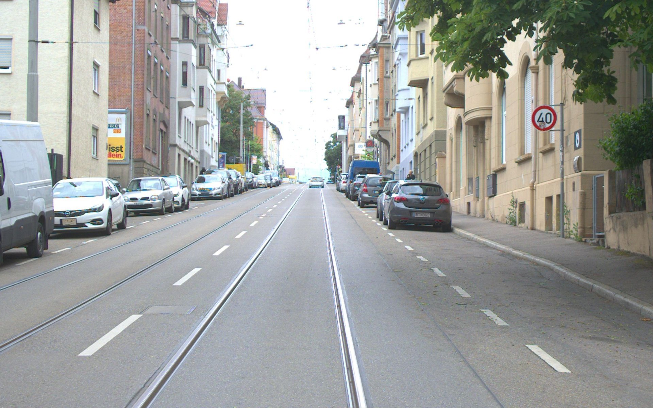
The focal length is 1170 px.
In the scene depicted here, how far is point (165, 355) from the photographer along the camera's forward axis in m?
10.0

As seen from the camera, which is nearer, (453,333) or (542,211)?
(453,333)

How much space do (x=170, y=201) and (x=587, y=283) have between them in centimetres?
2642

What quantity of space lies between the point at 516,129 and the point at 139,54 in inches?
1271

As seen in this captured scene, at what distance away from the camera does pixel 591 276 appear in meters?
17.7

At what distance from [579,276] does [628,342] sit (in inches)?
258

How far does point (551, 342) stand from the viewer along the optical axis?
1121cm

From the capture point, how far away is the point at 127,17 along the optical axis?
63.8 metres

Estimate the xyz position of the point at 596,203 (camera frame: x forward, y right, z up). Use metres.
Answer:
(24.30, 5.66, -0.07)

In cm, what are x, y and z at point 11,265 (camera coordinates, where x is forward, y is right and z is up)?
(1978, -531, -111)

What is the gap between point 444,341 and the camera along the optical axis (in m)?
11.1

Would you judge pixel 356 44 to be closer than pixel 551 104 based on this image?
No

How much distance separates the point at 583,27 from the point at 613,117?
1129 cm

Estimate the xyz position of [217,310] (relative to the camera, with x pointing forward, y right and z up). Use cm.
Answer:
(1349, -124, -127)

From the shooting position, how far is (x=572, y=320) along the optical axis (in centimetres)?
1325

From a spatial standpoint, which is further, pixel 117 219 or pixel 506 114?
pixel 506 114

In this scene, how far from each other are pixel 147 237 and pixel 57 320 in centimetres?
1467

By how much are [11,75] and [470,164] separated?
1829 centimetres

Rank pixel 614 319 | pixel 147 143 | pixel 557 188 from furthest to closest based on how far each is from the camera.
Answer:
pixel 147 143
pixel 557 188
pixel 614 319

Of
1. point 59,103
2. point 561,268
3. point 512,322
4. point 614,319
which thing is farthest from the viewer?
point 59,103

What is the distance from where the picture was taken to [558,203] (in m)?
28.1

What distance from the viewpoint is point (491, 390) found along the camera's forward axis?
863 centimetres

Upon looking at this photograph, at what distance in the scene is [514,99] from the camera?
36.3 metres
